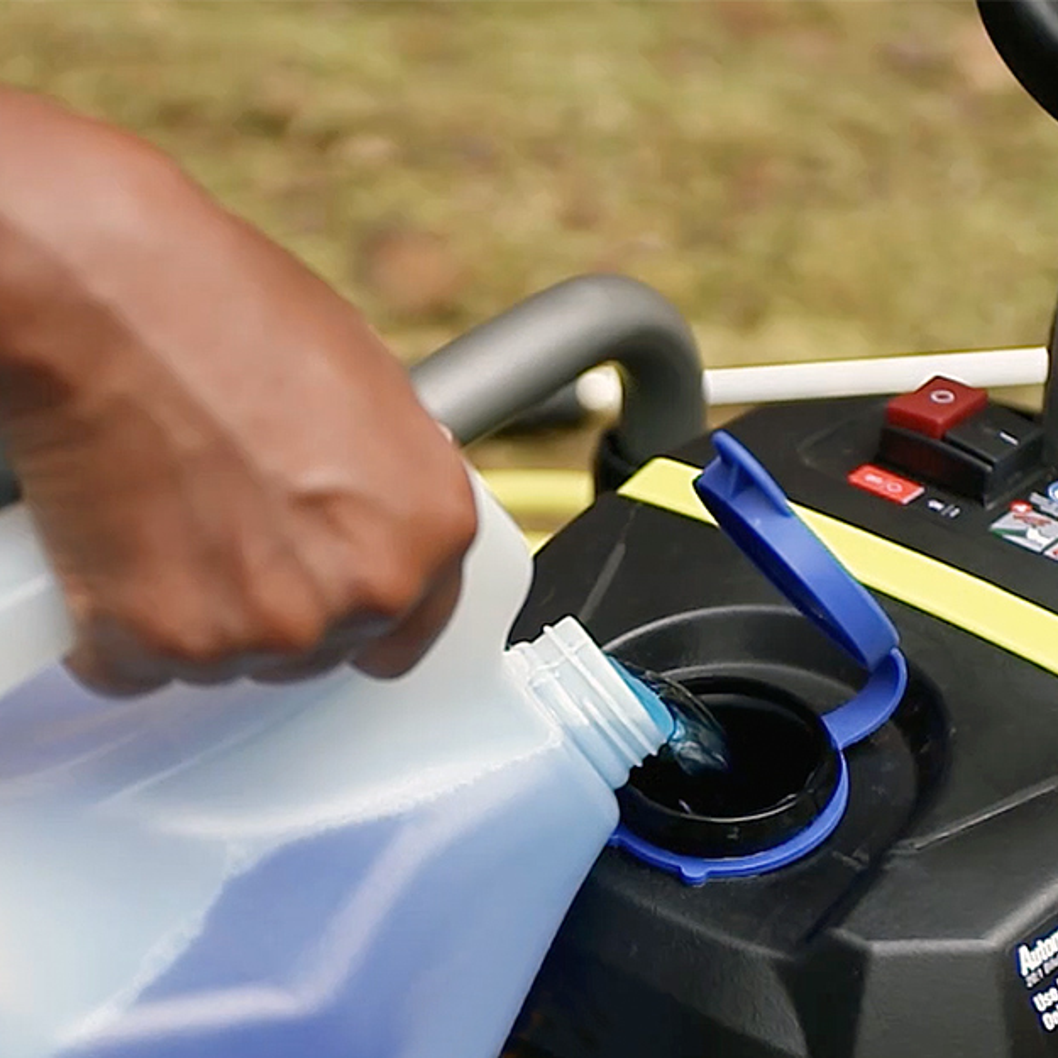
the blue flip-top cap at pixel (825, 610) depth (from camera) = 638 mm.
depth reading for the jug handle at pixel (16, 628) = 541 mm.
viewer distance to the metal handle tube = 827 mm.
direct distance the blue flip-top cap at pixel (825, 610)–the metal handle tube at pixel (564, 356) = 205 mm.
pixel (264, 488) observed depth = 508 mm.
